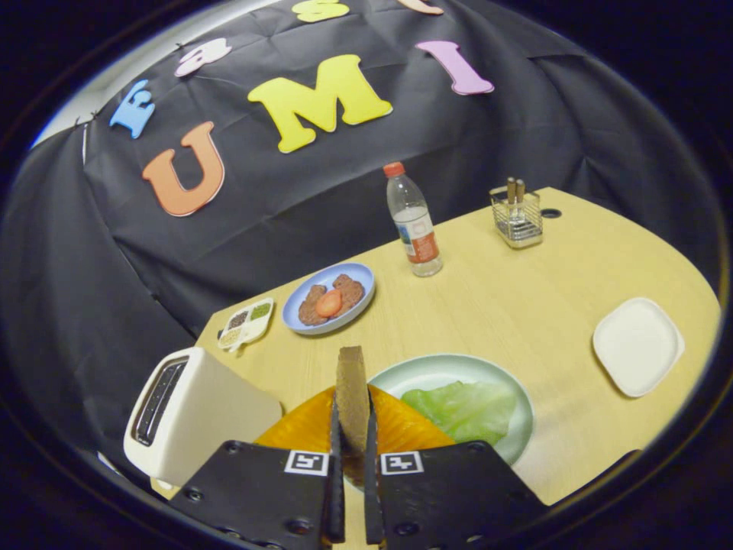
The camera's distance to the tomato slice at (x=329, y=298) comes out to 48.8 cm.
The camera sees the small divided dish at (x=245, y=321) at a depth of 56.1 cm.
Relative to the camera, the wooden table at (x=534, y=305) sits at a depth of 30.0 cm.
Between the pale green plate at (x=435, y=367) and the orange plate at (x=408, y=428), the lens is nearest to the orange plate.
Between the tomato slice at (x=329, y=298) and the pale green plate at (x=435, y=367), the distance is 27.9 cm.
